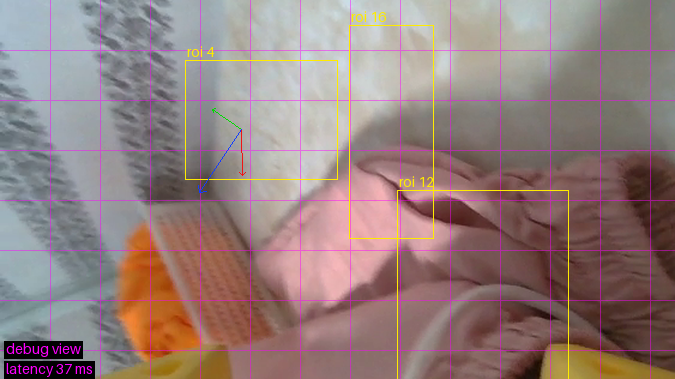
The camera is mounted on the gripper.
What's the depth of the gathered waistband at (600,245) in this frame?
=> Around 0.145m.
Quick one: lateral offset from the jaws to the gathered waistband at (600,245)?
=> Right 0.066m.
